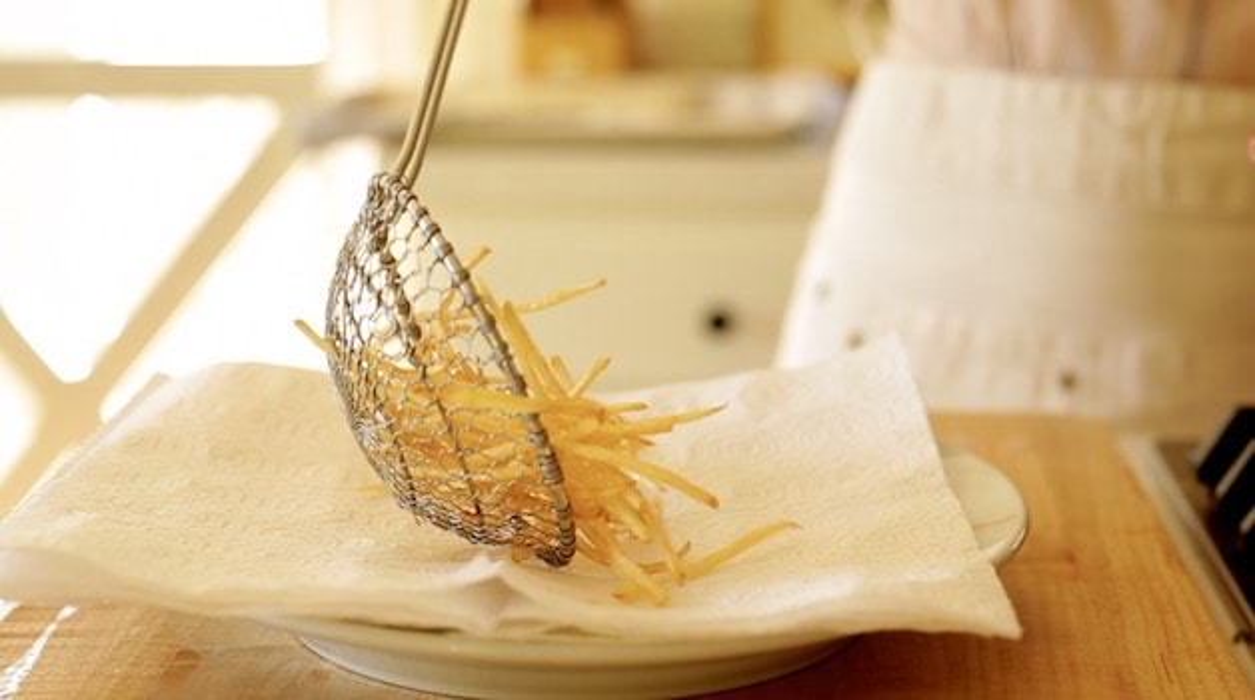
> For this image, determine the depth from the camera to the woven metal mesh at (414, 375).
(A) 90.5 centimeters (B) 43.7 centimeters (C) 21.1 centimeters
(A) 90.5 centimeters
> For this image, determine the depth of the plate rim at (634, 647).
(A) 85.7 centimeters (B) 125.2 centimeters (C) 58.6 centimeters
(A) 85.7 centimeters
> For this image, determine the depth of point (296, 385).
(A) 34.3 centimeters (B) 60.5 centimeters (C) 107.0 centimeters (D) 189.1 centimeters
(C) 107.0 centimeters
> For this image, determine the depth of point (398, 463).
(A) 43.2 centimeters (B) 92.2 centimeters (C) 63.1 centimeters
(B) 92.2 centimeters
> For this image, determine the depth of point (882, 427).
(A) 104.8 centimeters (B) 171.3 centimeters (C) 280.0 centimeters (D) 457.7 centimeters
(A) 104.8 centimeters
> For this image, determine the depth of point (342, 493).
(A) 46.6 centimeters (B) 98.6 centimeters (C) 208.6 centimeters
(B) 98.6 centimeters
